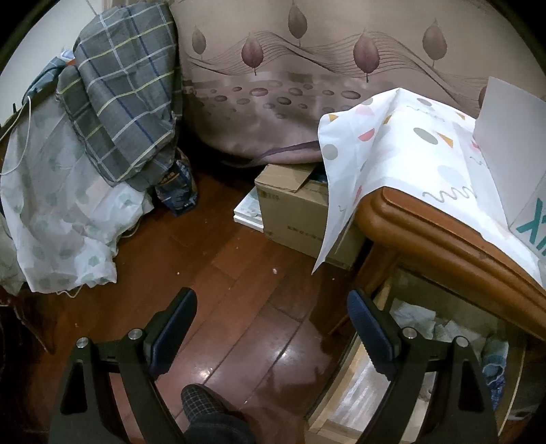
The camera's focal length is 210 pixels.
Q1. Tell me the distance between the spot at (416, 349) and the cardboard box at (300, 208). (Unit: centimetres)
A1. around 45.6 cm

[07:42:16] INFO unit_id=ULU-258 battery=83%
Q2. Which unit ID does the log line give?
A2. The unit ID is ULU-258.

Q3. distance between the spot at (158, 236) and the wooden table at (444, 236)? (Unit: centimetres)
A3. around 85.9 cm

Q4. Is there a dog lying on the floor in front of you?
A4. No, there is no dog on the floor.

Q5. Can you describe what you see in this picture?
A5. Your two black gripper fingers point into a room with a dark reddish-brown floor, a wooden table draped in a spotted white cloth, an open drawer holding some fabric items, a cardboard box, and checked fabric hanging on the left.

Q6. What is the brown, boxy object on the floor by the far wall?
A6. A cardboard box.

